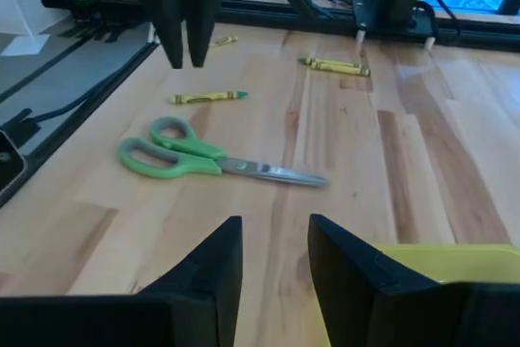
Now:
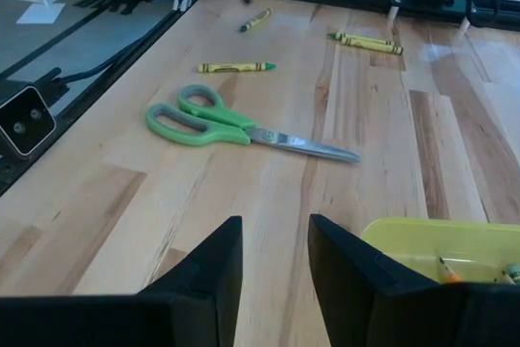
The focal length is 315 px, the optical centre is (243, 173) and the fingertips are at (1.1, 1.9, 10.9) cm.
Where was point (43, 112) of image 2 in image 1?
[11, 154]
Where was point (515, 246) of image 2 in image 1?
[482, 265]
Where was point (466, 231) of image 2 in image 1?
[434, 252]
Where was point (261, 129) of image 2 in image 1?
[232, 158]
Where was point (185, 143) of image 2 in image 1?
[156, 177]
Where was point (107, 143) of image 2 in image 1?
[79, 181]
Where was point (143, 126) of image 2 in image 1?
[116, 161]
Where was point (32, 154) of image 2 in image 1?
[1, 196]
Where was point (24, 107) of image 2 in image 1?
out of view
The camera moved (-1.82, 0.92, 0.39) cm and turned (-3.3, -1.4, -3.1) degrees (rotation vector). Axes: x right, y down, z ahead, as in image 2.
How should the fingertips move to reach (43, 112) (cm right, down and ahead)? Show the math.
In image 1: (11, 154)
Lens distortion: small
Corrected for the turn = (11, 154) rotated by (3.3, 1.4, 3.1) degrees = (23, 124)
Disparity in x = 23 − 43 = -20 px
Pixels from centre = 23 − 243 = -220 px
Depth = (focal length × move right − pixels from centre × move ahead) / disparity = (315 × (-1.82) − (-220) × 0.39) / (-20) = (-573.3 − (-85.8)) / (-20) = -487.5 / (-20) = 24.4 cm
Right of the camera ≈ -15.8 cm
Down from the camera ≈ -4.7 cm
Offset = (right, down, depth) − fingertips = (-15.8, -4.7, 24.4) − (1.1, 1.9, 10.9) = (-16.9, -6.6, 13.5) cm
If I closed now, would that point be between the fingertips? no
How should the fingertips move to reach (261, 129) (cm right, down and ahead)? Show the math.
In image 1: (232, 158)
Lens distortion: small
Corrected for the turn = (232, 158) rotated by (3.3, 1.4, 3.1) degrees = (241, 139)
Disparity in x = 241 − 261 = -20 px
Pixels from centre = 241 − 243 = -2 px
Depth = (focal length × move right − pixels from centre × move ahead) / disparity = (315 × (-1.82) − (-2) × 0.39) / (-20) = (-573.3 − (-0.78)) / (-20) = -572.52 / (-20) = 28.6 cm
Right of the camera = (x − centre x) × depth / focal length = (261 − 243) × 28.6 / 315 = 1.6 cm
Down from the camera = (y − centre y) × depth / focal length = (129 − 173) × 28.6 / 315 = -4.0 cm
Offset = (right, down, depth) − fingertips = (1.6, -4.0, 28.6) − (1.1, 1.9, 10.9) = (0.5, -5.9, 17.7) cm
If I closed now, would that point be between the fingertips? no
